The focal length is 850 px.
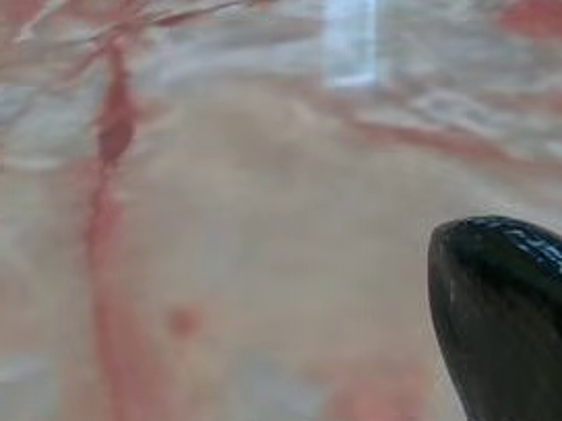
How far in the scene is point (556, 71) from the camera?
405 millimetres

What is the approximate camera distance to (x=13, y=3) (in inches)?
21.13

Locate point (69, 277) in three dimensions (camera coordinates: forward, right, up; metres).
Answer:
(0.285, -0.074, -0.023)

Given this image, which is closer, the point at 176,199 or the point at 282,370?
the point at 282,370

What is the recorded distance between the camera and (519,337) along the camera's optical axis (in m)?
0.09

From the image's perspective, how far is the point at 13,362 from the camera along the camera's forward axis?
25.1 cm

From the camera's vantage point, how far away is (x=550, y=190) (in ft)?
1.05

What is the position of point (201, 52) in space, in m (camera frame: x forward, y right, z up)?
(0.443, -0.043, 0.085)

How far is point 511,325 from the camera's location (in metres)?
0.09

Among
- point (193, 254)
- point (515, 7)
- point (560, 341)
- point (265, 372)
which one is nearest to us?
point (560, 341)

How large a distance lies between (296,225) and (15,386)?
116 millimetres

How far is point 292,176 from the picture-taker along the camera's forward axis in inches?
13.21

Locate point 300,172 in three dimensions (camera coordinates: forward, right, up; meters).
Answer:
(0.338, 0.007, 0.016)

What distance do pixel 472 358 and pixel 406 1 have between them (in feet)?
1.37

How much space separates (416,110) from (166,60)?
13.9 cm

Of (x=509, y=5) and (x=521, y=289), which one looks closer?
(x=521, y=289)

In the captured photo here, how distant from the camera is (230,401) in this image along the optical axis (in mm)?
238

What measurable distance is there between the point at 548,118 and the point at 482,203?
0.236ft

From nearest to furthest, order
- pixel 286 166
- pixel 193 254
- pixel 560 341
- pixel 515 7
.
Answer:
pixel 560 341, pixel 193 254, pixel 286 166, pixel 515 7

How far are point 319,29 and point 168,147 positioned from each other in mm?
142

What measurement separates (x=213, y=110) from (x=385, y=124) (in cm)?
7.8

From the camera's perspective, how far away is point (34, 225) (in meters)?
0.31
